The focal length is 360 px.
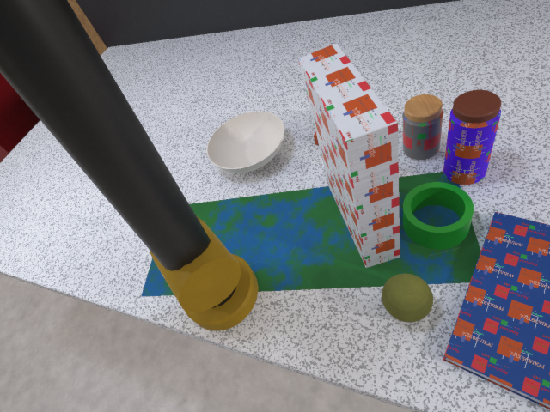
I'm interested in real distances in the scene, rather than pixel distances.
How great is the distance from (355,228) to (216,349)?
4.004 ft

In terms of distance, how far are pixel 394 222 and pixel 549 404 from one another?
0.261 metres

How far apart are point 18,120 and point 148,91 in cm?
67.9

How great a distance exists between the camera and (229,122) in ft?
2.831

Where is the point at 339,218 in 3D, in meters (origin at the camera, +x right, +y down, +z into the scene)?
(0.117, 0.023, 0.675)

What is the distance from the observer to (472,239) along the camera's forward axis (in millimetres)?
588

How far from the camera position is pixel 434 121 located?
2.081ft

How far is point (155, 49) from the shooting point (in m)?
1.357

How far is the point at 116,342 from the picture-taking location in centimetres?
170.6

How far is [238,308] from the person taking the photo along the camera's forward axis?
0.579m

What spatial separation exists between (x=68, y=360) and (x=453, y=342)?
1838 mm

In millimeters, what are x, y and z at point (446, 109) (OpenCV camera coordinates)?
(348, -197, 768)

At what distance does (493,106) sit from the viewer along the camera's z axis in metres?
0.535

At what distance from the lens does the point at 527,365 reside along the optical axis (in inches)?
18.02

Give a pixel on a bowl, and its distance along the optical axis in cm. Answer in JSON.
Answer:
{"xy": [246, 142], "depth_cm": 87.1}

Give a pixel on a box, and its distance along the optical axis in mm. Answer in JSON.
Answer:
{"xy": [356, 151], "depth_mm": 402}

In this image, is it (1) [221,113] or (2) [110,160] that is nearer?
(2) [110,160]

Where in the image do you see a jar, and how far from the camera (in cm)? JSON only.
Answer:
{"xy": [422, 126], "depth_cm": 63.8}
